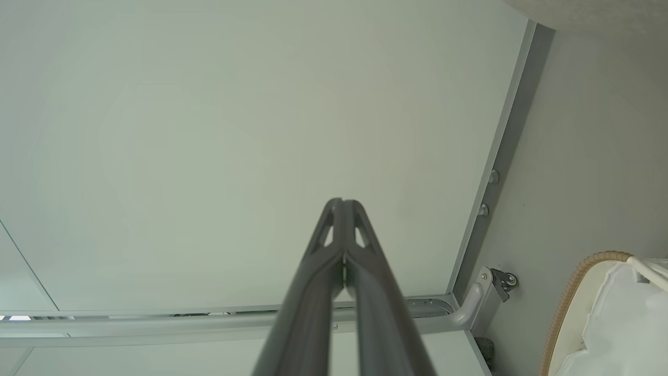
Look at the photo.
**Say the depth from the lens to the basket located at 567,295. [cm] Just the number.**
39.4

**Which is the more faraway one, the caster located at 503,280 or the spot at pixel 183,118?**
caster located at 503,280

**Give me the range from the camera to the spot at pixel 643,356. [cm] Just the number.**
37.4

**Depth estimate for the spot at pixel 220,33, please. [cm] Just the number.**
52.1

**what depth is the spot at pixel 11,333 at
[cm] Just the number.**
72.6

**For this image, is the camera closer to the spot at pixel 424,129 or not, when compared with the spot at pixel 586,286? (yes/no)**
no

